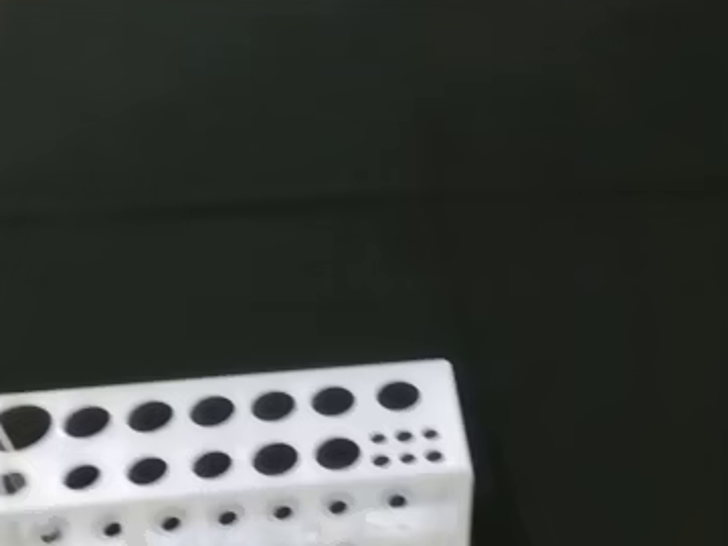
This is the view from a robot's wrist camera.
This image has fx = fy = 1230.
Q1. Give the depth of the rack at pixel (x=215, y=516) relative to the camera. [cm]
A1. 58.3 cm

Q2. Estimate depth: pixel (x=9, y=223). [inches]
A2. 32.5 in

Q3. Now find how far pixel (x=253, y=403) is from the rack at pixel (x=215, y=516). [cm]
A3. 5.5 cm

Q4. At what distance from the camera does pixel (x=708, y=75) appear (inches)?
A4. 37.5 in

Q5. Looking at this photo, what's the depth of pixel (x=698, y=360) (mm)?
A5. 728 mm

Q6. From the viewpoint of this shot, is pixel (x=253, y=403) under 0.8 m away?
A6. yep

